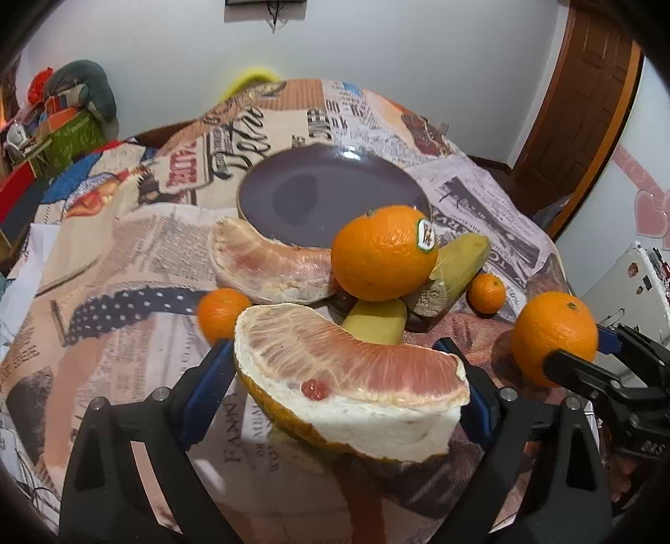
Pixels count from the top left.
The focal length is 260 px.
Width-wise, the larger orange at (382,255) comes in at 5.7 cm.
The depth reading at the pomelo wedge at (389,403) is 6.6 cm.
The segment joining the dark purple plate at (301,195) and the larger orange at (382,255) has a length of 16.1 cm.
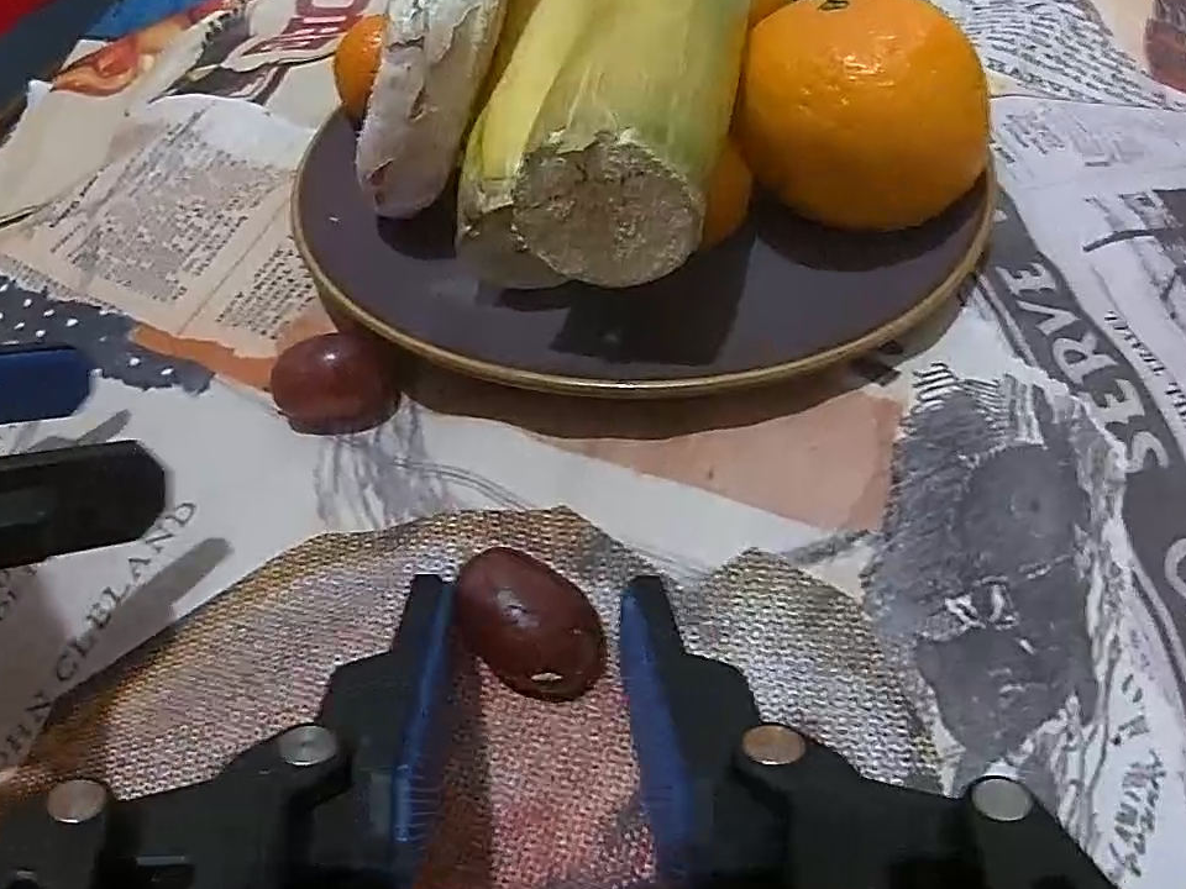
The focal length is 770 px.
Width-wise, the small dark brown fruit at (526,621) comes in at 1.9 cm.
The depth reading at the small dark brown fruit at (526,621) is 11.7 cm.
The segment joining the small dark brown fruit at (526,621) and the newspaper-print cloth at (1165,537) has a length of 12.7 cm.
